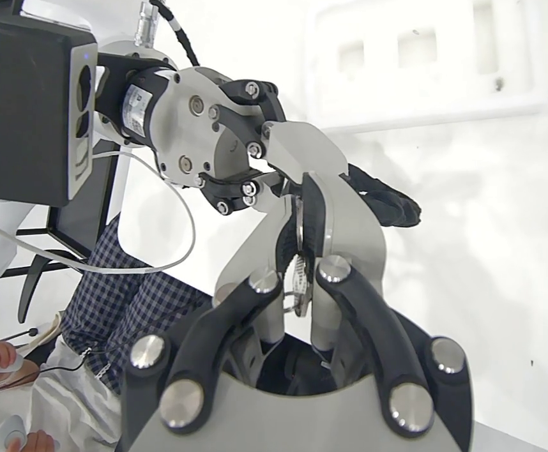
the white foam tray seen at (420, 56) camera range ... 36.7 cm
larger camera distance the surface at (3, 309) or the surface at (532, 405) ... the surface at (3, 309)
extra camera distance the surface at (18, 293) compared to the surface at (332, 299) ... 183.2 cm
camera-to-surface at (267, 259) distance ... 9.9 cm
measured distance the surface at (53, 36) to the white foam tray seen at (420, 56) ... 41.3 cm
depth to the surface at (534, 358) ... 35.4 cm
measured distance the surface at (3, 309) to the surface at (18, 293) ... 24.0 cm
